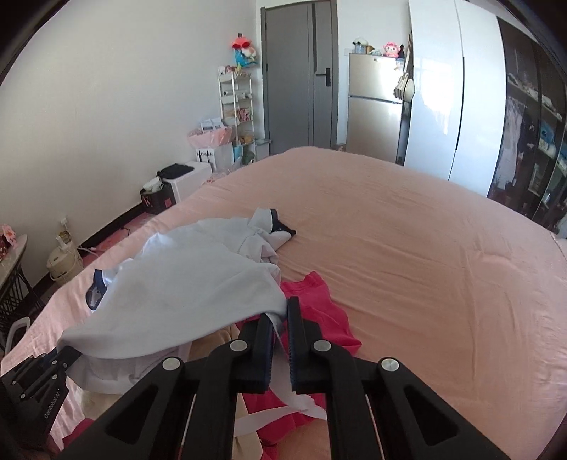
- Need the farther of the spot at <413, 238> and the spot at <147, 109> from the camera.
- The spot at <147, 109>.
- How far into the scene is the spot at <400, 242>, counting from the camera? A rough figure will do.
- Around 38cm.
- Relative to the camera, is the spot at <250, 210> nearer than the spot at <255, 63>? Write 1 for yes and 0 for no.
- 1
